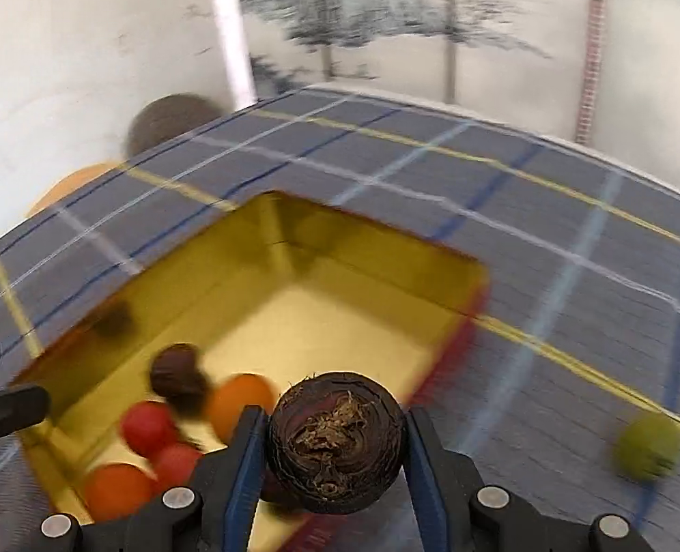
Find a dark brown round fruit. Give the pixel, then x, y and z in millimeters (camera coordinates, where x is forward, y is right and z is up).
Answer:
(334, 441), at (99, -1, -41)

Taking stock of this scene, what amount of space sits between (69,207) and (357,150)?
36.4 cm

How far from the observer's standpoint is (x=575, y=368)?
0.722ft

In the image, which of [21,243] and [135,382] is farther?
[21,243]

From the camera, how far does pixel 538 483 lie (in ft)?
0.56

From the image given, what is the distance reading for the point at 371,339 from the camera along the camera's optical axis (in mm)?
250

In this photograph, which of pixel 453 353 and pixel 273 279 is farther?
pixel 273 279

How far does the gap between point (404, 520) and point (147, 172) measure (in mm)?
491

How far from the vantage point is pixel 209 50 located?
5.212 ft

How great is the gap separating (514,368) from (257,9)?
66.86 inches

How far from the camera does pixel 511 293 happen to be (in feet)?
0.90

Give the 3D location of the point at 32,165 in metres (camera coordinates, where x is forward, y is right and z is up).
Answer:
(1.273, -1.179, 0.457)

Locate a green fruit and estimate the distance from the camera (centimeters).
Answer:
(648, 448), 14.8 centimeters

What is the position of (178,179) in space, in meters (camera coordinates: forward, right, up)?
(0.457, -0.186, 0.115)

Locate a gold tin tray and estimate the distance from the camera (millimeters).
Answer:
(336,271), 299 millimeters

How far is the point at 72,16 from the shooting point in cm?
111.7

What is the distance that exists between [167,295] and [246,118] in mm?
420

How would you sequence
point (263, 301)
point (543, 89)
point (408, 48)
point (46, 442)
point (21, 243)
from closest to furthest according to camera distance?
point (46, 442)
point (263, 301)
point (21, 243)
point (543, 89)
point (408, 48)

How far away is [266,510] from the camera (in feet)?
0.57

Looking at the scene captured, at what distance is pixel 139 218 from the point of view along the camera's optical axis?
39.8cm
